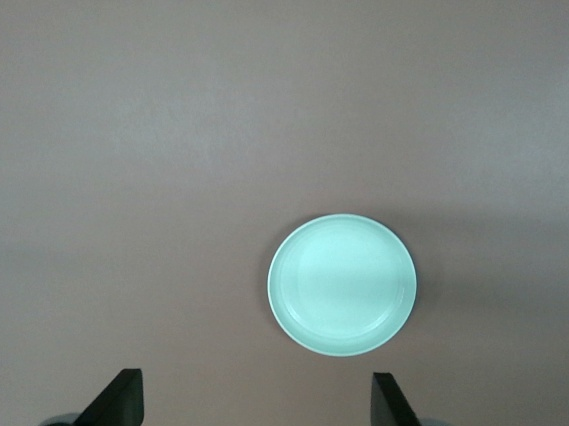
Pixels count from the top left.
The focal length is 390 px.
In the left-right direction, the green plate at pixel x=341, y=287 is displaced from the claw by 92 mm to the right.
